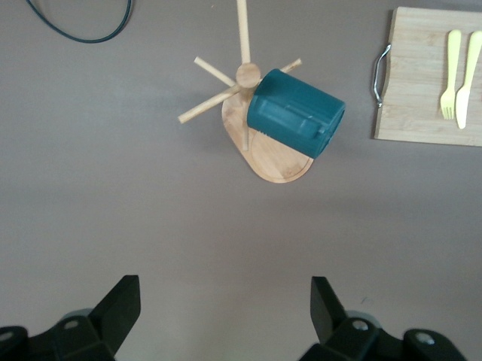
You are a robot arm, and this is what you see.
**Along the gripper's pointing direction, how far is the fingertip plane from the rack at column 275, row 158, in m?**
0.427 metres

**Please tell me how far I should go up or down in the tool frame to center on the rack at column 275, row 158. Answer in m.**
up by 0.076 metres

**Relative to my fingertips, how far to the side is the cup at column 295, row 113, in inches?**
right by 2.7 inches

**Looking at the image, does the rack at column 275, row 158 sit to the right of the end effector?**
yes

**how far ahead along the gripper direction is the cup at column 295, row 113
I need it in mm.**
170 millimetres

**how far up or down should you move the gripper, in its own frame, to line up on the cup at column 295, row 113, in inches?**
up by 5.0 inches

